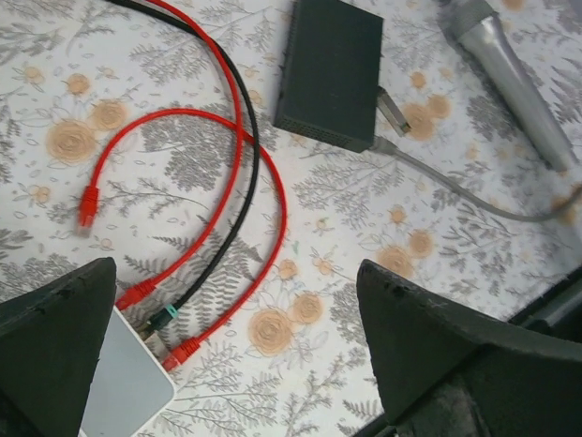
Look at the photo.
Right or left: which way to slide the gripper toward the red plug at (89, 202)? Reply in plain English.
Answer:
The red plug at (89, 202) is positioned to the gripper's left.
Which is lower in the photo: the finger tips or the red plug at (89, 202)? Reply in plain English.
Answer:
In the photo, the finger tips appear lower than the red plug at (89, 202).
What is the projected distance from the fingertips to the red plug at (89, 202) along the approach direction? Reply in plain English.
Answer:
In the pointing direction, the distance still to close between the jaws and the red plug at (89, 202) is 13.5 cm.
